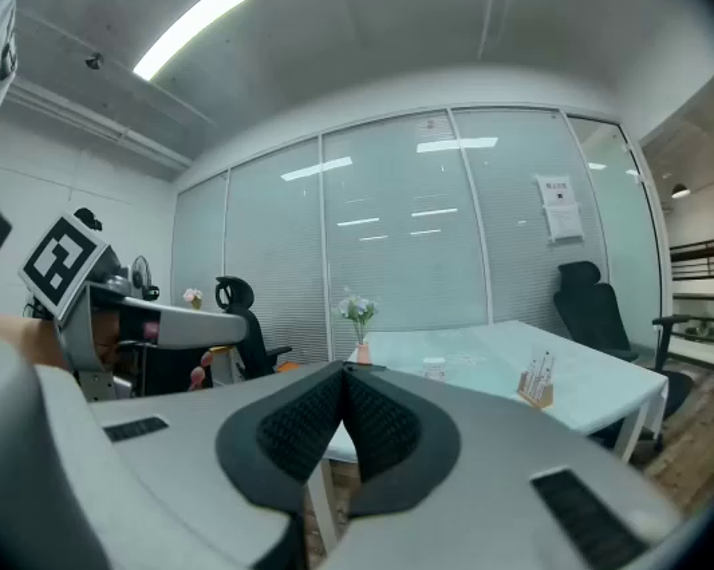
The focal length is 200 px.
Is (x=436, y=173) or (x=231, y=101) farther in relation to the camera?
(x=231, y=101)

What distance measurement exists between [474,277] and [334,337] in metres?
1.049

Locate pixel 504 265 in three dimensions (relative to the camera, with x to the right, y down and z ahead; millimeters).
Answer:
(973, -106, 1181)

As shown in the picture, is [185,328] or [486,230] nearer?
[185,328]

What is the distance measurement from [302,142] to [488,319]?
80.25 inches

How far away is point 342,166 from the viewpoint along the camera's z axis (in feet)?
4.688

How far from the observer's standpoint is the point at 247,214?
165.7 cm

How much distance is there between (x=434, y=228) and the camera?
1283mm

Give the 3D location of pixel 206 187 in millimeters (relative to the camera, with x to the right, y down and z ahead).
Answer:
(-1735, -1092, 1812)

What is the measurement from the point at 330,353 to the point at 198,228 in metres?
1.970

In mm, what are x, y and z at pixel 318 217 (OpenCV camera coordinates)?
(-299, -522, 1483)

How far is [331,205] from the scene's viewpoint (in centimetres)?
145.7

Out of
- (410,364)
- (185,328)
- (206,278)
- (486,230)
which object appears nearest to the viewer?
(185,328)

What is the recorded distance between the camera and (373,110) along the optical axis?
1.346 meters

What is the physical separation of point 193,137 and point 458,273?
364.8 centimetres

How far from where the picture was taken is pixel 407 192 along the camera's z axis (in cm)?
131.6

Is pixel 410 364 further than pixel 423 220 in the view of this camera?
No

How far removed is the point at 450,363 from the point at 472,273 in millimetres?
716

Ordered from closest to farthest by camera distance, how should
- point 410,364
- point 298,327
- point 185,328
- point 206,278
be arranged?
point 185,328, point 410,364, point 298,327, point 206,278

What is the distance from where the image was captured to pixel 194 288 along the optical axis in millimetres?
1839

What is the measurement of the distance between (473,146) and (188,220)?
3015mm

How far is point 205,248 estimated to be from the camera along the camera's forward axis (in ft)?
5.889

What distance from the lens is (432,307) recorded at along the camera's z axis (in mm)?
1301
